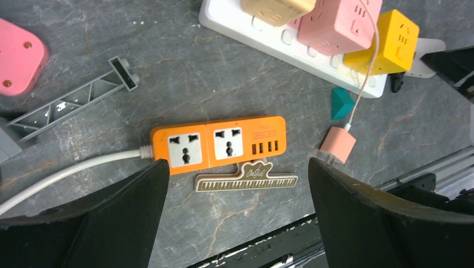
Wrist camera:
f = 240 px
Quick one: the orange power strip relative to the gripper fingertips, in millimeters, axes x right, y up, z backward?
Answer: (-23, 10, -119)
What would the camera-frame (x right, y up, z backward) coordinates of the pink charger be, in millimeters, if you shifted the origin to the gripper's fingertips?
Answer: (145, 5, -206)
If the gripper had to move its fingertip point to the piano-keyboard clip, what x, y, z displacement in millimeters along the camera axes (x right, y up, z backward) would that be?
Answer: (9, -38, -161)
